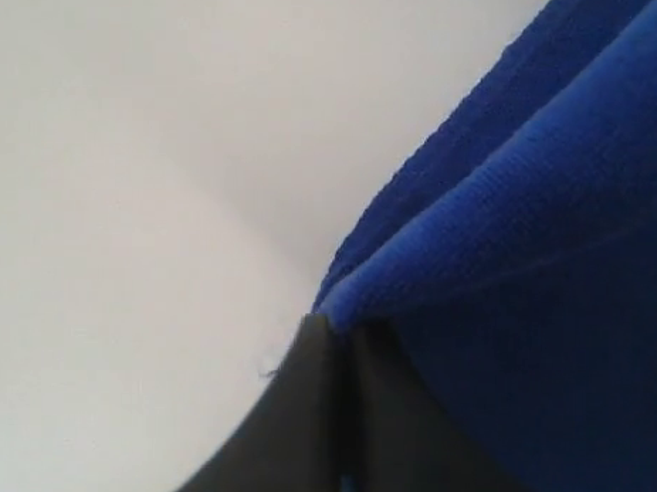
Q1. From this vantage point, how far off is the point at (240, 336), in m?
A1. 0.217 m

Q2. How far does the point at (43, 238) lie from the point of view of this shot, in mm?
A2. 251 mm

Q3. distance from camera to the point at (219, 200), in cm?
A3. 23.0 cm

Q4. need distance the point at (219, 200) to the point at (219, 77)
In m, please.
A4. 0.045 m

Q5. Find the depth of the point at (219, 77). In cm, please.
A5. 24.0 cm

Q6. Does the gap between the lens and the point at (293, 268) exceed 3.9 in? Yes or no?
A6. Yes

